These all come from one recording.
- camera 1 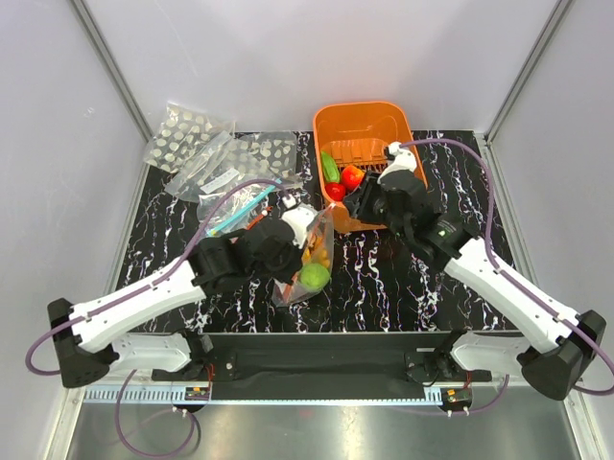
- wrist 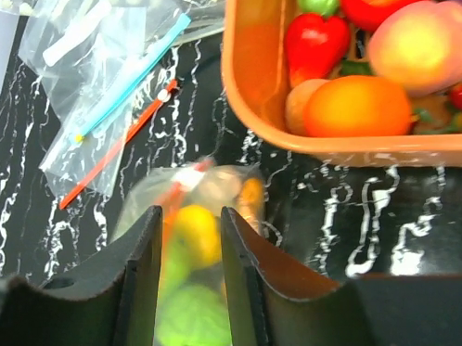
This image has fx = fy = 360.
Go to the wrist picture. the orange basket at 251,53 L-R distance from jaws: 51 millimetres to the right
